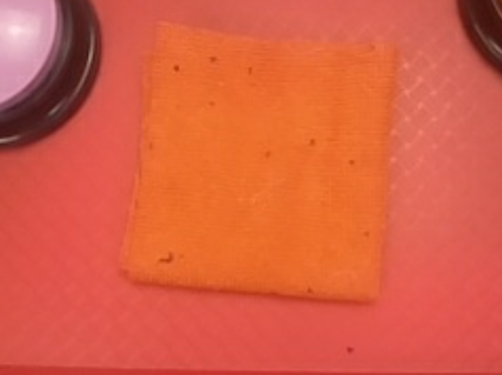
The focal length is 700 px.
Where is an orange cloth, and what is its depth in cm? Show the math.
Location: (264, 135)
Edge pixels: (249, 292), (272, 43)
Apparent span = √((272 - 249)² + (292 - 43)²) = 250 px
True span ≈ 10.3 cm
Distance from the camera = focal length × true span / apparent span = 700 × 10.3 / 250 = 28.8 cm
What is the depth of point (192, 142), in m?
0.284
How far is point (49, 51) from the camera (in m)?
0.265
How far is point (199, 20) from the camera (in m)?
0.300
